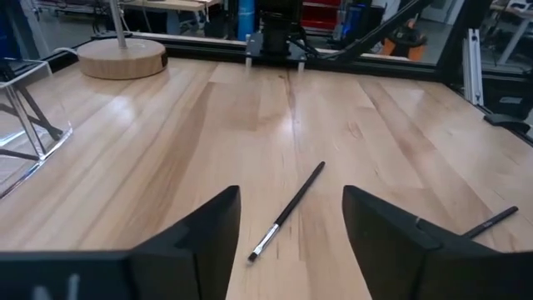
wrist-cam vertical offset from the gripper axis to the thin dark stick near column 296, row 199 (m) = down by 0.067
sideways alignment to the thin dark stick near column 296, row 199 (m) = right by 0.015
